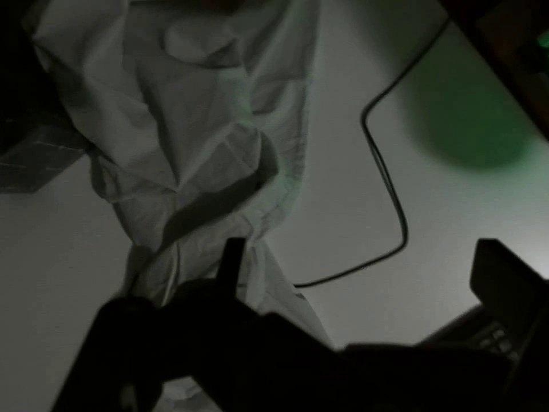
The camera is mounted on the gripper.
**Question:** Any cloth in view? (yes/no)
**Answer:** yes

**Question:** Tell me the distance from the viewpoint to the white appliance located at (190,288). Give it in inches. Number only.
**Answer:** not visible

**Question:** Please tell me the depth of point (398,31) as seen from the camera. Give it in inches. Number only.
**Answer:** 20.0

